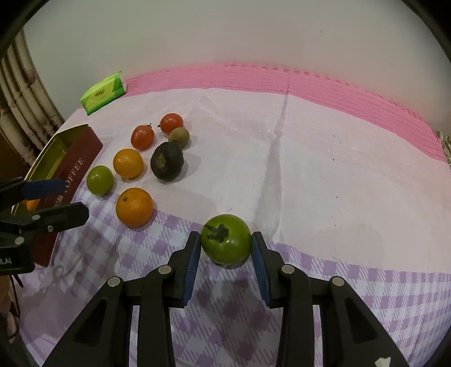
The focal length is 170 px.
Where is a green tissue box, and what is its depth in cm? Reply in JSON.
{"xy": [108, 89], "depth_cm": 32.7}
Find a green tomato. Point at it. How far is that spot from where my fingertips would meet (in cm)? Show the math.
Where the fingertips would meet: at (225, 239), depth ≈ 12.9 cm
Green tomato: at (226, 235), depth ≈ 10.5 cm
Ahead = object depth - fingertip depth = 10.5 - 12.9 = -2.4 cm
Right of the fingertips ≈ 0.0 cm
Down from the fingertips ≈ -1.0 cm
Total distance = √(ahead² + right² + down²) = √((-2.4)² + 0.0² + (-1.0)²) = 2.6 cm
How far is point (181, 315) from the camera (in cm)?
10.8
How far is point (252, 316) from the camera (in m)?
0.103
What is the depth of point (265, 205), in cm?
15.0
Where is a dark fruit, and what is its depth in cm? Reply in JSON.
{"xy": [166, 161], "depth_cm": 16.2}
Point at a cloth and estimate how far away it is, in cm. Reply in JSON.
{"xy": [348, 192], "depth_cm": 14.6}
